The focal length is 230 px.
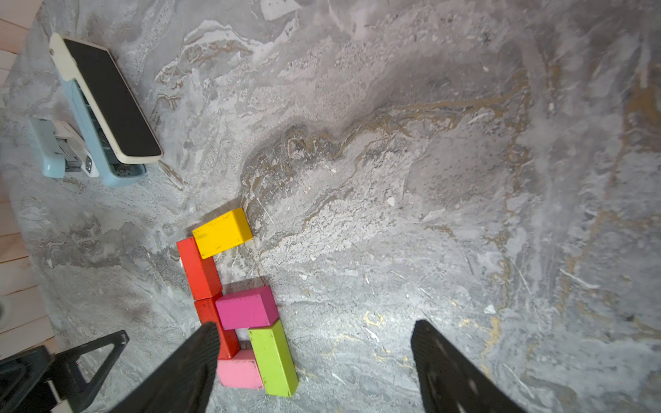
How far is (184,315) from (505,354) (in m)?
0.31

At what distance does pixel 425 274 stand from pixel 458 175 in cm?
6.5

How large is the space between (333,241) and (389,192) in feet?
0.18

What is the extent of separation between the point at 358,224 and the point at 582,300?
0.13m

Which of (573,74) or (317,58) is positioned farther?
(317,58)

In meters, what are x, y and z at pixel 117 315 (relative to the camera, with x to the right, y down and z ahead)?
(-0.301, 0.157, 0.348)

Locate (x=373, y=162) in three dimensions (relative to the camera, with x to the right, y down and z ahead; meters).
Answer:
(0.039, -0.027, 0.163)

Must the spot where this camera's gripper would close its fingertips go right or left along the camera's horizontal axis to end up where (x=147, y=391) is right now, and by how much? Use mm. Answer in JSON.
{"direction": "left", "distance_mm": 46}

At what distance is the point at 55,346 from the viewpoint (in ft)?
1.60

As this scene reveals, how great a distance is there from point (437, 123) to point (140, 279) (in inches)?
14.89

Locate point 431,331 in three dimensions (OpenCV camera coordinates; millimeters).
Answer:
(41, 43, 84)

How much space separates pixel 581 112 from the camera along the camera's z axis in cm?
11.7

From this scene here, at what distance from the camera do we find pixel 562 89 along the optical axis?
0.390ft

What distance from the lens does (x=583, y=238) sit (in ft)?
0.41

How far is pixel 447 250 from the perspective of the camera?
0.15m

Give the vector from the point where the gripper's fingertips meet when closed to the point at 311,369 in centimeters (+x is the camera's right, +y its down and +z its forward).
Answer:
(-0.6, 9.0, 11.6)

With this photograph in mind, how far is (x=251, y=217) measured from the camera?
215 mm

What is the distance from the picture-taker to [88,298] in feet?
1.25

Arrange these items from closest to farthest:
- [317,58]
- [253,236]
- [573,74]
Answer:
1. [573,74]
2. [317,58]
3. [253,236]

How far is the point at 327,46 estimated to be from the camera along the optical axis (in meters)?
0.16

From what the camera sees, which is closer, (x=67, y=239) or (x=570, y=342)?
(x=570, y=342)

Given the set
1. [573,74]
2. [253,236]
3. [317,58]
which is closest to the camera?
[573,74]

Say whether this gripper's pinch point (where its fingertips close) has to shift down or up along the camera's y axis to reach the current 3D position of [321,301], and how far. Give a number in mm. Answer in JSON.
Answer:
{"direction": "down", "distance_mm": 27}

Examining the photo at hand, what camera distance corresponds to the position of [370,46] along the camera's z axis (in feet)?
0.50

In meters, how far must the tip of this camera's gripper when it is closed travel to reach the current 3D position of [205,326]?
0.04

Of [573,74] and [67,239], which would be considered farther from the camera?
[67,239]
